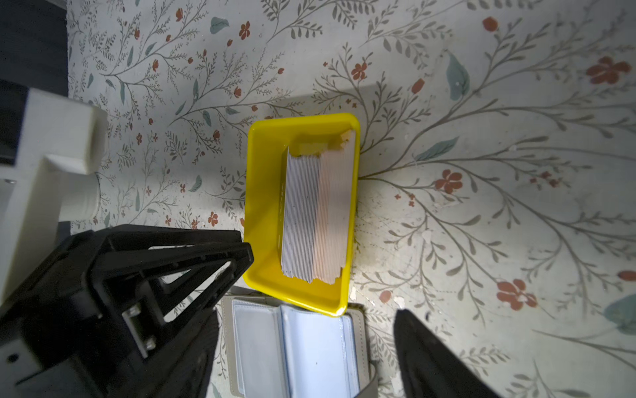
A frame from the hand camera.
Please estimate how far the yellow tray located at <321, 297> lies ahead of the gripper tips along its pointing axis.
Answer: 5.5cm
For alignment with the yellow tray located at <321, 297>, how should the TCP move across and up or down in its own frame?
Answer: Right 1.2cm, down 5.2cm
